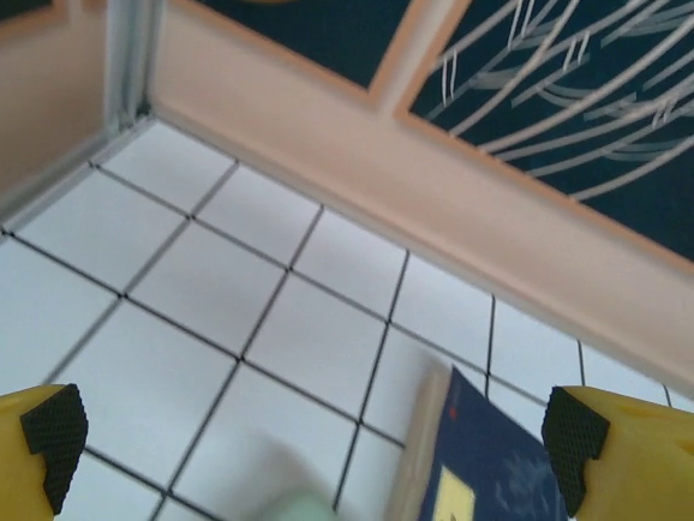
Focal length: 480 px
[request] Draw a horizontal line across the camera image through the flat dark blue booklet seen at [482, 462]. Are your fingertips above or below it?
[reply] Above
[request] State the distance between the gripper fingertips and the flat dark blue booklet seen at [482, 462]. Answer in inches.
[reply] Around 11.6 inches
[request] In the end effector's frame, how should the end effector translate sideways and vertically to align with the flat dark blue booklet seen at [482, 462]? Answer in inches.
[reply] Right: 4.7 inches, down: 8.6 inches
